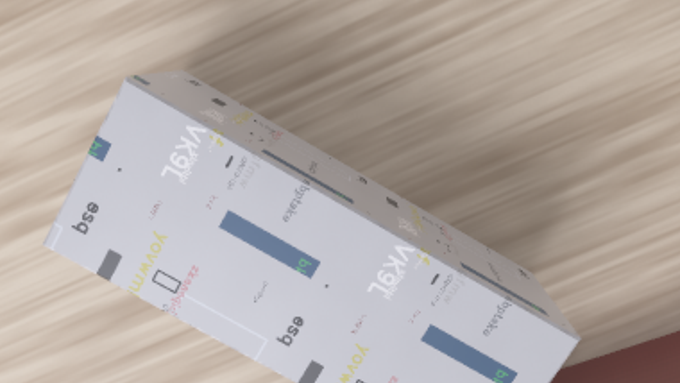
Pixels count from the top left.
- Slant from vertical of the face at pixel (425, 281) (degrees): 90
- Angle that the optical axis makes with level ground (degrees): 79
